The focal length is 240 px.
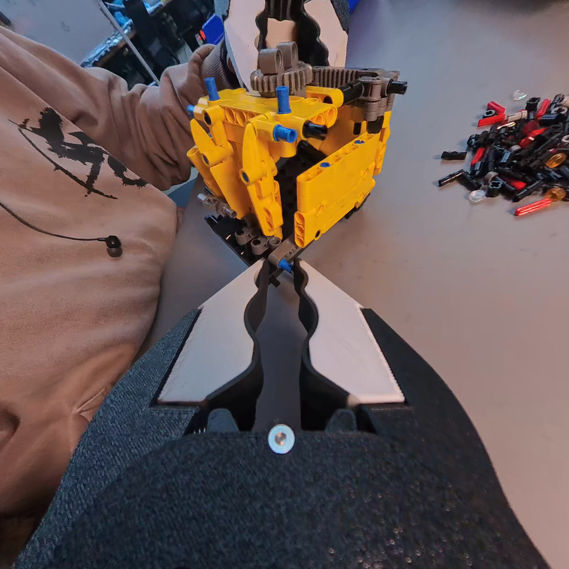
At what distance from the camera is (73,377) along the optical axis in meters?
0.182

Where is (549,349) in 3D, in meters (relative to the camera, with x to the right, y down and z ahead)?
(0.124, 0.030, 0.112)

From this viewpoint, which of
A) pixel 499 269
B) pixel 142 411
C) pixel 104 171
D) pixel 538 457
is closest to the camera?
pixel 142 411

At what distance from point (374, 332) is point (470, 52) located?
1.072 ft

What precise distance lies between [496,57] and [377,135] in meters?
0.204

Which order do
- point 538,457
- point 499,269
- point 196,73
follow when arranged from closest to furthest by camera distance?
point 538,457 < point 499,269 < point 196,73

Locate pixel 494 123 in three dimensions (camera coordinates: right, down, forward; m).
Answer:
(0.162, -0.124, 0.185)

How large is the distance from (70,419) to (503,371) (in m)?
0.289

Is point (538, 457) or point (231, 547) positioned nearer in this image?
point (231, 547)

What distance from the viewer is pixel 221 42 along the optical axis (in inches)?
9.67

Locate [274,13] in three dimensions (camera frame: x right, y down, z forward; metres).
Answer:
(-0.008, -0.213, 0.188)

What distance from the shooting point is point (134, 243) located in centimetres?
24.2

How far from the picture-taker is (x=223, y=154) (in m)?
0.122

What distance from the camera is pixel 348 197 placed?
14.1 cm

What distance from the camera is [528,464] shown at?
98mm

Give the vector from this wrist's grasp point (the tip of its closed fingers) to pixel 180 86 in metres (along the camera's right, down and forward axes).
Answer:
(-0.125, -0.224, 0.135)

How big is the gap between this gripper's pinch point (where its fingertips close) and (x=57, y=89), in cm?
33.9

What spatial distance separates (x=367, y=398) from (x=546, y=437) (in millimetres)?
100

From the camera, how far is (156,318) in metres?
0.251

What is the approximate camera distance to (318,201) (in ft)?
0.388

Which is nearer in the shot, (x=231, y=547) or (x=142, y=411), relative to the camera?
(x=231, y=547)

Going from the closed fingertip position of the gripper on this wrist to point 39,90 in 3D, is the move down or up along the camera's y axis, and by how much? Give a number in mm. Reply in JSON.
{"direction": "up", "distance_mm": 189}

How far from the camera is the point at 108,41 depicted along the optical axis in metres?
2.295

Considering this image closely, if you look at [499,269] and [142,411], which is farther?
[499,269]

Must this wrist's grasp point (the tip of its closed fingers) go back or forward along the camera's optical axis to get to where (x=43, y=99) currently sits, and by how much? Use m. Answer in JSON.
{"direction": "forward", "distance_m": 0.102}

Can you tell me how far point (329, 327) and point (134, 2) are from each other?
4060 millimetres

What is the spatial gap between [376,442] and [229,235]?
0.130 meters
